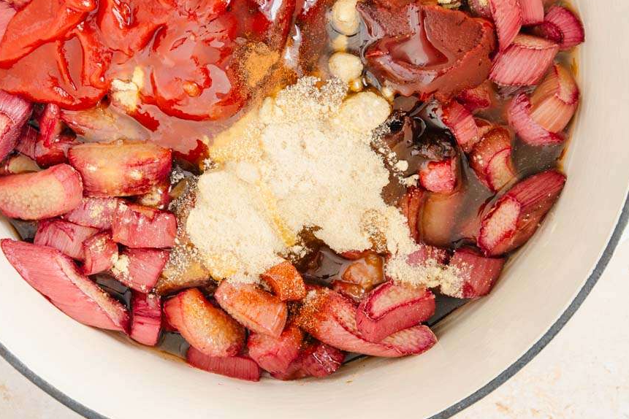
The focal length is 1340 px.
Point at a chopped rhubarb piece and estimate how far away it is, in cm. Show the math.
Position in the image: (343, 328)
Opposite edges: (300, 309), (425, 350)
Size in pixels = sqrt((425 - 300)**2 + (350 - 309)**2) = 132 px
True size ~ 4.7 cm
Depth = focal length * true size / size in pixels = 1340 * 4.7 / 132 = 47.7 cm
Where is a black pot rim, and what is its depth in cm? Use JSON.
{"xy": [88, 410], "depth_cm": 44.5}
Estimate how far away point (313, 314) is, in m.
0.482
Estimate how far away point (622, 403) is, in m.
0.544
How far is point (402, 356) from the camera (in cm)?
48.9
